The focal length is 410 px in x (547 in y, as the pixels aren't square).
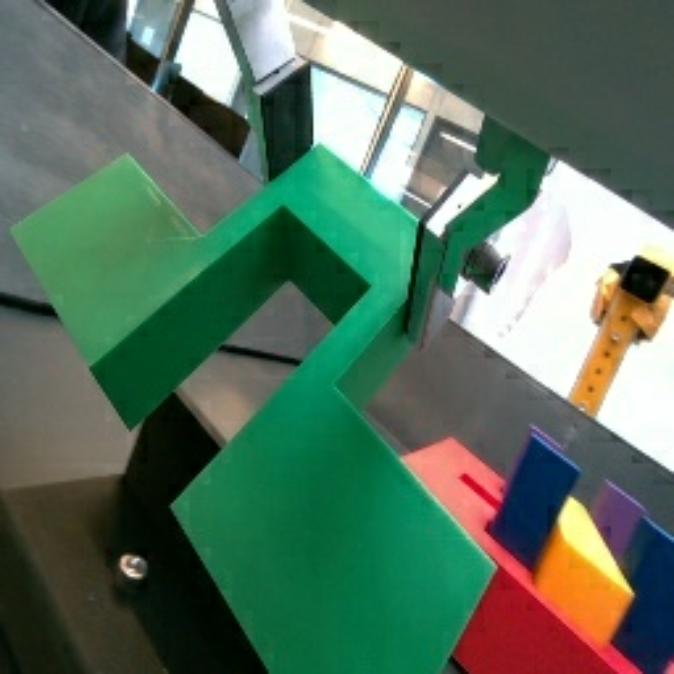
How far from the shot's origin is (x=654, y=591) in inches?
8.88

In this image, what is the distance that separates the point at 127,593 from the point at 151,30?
401.5 cm

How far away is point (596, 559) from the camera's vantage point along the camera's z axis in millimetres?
228

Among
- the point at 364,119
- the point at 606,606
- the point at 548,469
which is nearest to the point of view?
the point at 606,606

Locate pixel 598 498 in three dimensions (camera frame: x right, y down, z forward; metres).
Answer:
(0.239, 0.108, 0.362)

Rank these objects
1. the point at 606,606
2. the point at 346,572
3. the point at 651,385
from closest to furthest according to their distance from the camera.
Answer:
the point at 346,572
the point at 606,606
the point at 651,385

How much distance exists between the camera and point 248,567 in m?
0.10

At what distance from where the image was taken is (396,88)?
2877 mm

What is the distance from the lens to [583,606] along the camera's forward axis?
0.731 feet

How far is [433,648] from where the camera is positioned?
0.277ft

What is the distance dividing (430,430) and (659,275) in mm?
304

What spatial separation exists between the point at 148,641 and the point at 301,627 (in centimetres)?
7.8

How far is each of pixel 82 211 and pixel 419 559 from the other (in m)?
0.14

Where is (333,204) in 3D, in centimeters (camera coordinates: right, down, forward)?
(0.1, -3.5, 14.5)

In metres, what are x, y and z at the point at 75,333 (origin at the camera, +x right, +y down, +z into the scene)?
(-0.082, -0.001, 0.131)

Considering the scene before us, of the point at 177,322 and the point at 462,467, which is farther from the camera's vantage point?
the point at 462,467

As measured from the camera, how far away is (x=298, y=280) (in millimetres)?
161

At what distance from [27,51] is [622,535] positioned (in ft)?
1.83

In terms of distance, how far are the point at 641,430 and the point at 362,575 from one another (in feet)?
4.76

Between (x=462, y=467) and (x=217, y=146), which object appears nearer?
(x=462, y=467)

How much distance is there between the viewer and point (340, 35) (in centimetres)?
307.0

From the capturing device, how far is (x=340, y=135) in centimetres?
304.3

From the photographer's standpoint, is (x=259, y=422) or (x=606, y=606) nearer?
(x=259, y=422)
